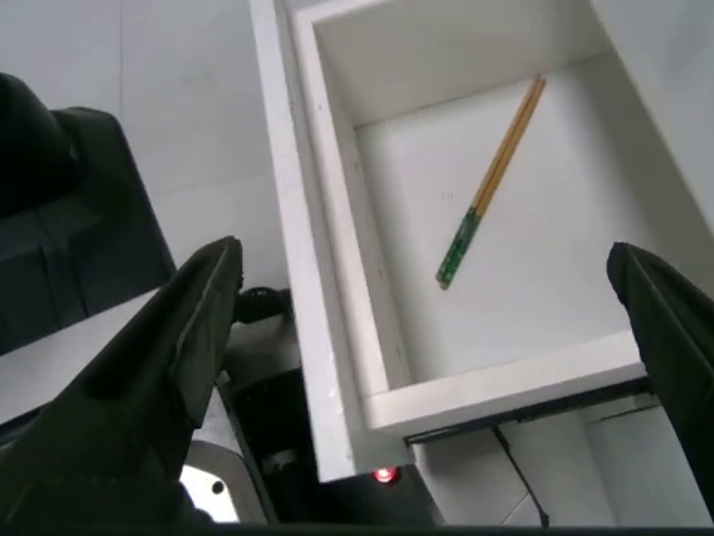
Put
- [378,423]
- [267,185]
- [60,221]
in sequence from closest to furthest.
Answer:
[378,423]
[60,221]
[267,185]

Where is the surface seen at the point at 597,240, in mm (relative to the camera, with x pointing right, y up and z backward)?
(214, 25, -411)

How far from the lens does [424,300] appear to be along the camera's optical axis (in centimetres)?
43.4

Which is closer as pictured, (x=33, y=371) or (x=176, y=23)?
(x=33, y=371)

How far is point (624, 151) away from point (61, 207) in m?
0.490

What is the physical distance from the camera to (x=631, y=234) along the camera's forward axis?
40.5 centimetres

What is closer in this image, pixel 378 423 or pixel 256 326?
pixel 378 423

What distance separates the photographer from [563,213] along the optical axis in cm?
42.9

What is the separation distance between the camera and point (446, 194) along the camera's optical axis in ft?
1.529

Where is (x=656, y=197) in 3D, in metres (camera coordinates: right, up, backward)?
(0.264, 0.063, -0.402)

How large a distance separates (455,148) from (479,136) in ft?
0.090

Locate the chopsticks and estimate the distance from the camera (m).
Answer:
(491, 182), 0.454 m

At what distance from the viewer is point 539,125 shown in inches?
18.46

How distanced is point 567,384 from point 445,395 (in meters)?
0.074

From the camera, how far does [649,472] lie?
14.69 inches

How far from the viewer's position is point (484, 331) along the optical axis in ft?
1.349

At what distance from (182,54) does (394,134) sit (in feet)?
2.642

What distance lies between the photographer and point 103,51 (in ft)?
3.828
